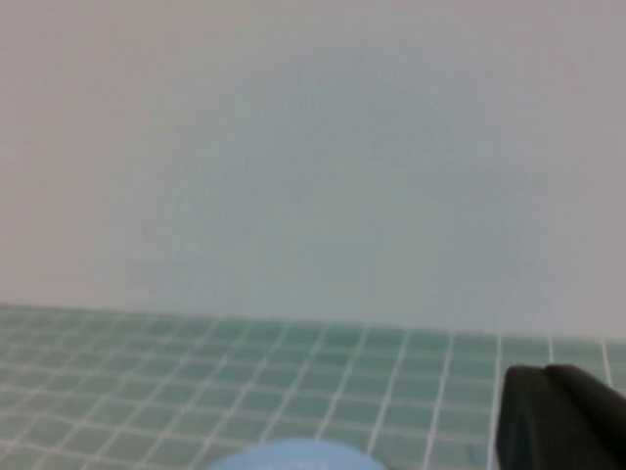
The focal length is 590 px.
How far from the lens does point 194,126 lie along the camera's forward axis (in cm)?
60.1

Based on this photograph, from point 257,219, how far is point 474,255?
0.22 metres

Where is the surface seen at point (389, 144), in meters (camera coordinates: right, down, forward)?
(0.077, -0.089, 0.542)

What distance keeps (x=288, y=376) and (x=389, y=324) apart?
0.416 feet

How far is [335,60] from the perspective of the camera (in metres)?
0.53

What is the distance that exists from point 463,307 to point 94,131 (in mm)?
431

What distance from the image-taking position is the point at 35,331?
0.69 m

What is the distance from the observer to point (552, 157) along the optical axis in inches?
19.74

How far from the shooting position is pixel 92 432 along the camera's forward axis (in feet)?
1.74

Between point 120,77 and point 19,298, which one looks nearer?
point 120,77

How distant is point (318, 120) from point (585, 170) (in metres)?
0.23

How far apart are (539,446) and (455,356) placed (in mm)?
493

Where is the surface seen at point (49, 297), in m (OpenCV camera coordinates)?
(-0.331, 0.072, 0.772)

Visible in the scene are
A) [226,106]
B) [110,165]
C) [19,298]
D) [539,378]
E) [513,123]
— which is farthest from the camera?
[19,298]

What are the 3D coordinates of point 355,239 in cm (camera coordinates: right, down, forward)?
(5.1, -0.2, 59.6)

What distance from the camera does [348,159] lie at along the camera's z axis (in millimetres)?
561

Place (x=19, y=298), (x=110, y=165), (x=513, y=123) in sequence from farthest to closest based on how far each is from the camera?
(x=19, y=298), (x=110, y=165), (x=513, y=123)

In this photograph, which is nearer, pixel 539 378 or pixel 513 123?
pixel 539 378

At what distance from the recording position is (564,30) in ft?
1.51

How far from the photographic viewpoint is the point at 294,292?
2.130 feet

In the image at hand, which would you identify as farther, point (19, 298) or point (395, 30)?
point (19, 298)

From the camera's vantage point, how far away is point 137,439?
514mm

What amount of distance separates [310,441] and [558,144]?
0.32 metres
